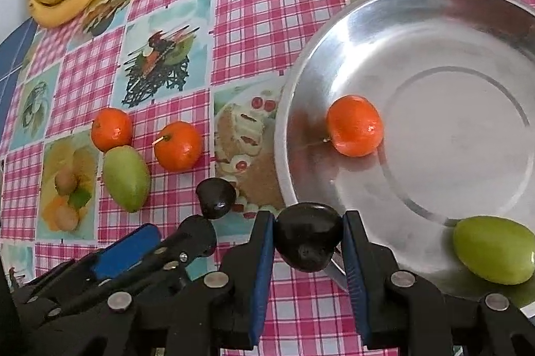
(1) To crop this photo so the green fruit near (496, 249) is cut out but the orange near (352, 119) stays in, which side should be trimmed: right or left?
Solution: right
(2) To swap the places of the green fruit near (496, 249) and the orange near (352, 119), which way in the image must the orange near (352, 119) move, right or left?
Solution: right
